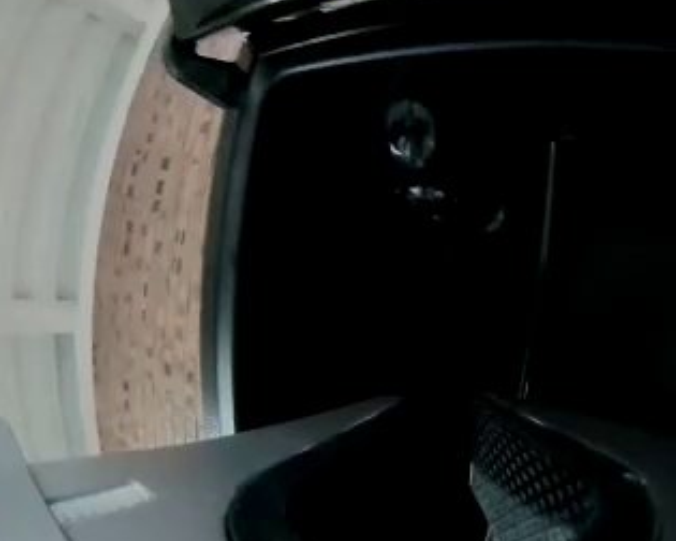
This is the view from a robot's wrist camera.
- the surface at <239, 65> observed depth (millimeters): 171
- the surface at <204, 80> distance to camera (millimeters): 168
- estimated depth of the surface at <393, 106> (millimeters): 152
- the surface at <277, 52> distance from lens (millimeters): 152
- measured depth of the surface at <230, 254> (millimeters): 178
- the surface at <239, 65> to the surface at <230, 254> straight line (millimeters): 106
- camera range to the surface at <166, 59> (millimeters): 155
